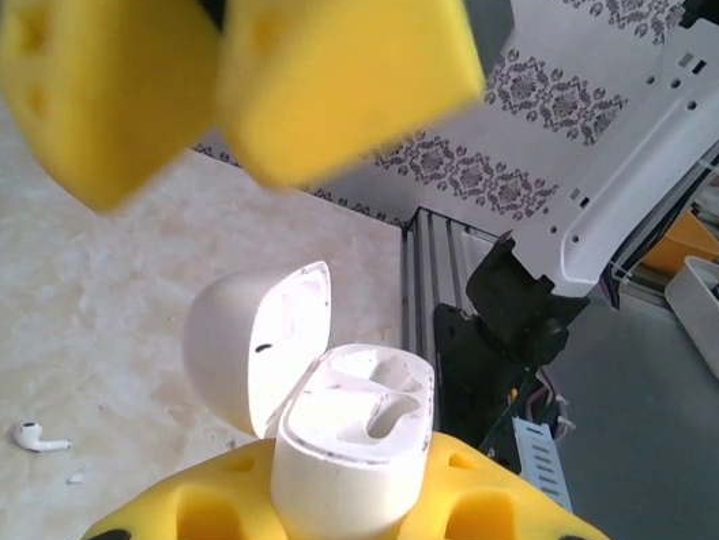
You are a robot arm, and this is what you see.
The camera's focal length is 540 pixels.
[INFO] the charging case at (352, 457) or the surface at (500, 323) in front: The charging case at (352, 457)
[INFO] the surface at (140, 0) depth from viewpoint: 3.9 inches
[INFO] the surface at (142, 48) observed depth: 3.9 inches
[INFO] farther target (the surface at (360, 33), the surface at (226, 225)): The surface at (226, 225)
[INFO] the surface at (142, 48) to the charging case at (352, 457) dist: 3.3 inches
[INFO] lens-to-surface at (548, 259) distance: 16.2 inches
